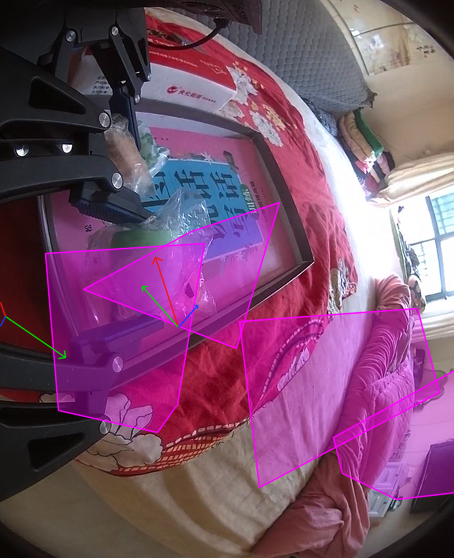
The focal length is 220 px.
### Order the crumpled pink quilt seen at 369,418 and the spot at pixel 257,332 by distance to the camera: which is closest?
spot at pixel 257,332

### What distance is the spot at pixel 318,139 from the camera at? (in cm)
75.0

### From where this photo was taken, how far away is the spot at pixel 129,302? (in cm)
10.6

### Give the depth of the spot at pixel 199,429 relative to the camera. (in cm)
15.3

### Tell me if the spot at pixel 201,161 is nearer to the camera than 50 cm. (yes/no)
Yes

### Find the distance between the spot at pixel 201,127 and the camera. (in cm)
23.4

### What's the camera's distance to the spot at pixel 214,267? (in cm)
20.9

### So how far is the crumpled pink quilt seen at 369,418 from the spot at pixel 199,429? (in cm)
50.6

